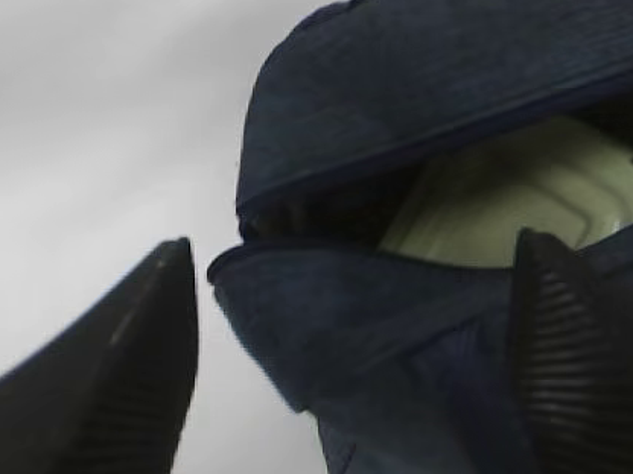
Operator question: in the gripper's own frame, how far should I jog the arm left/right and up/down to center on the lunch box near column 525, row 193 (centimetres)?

5.9 to the right and 4.7 down

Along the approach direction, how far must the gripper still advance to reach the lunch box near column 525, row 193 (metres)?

0.115

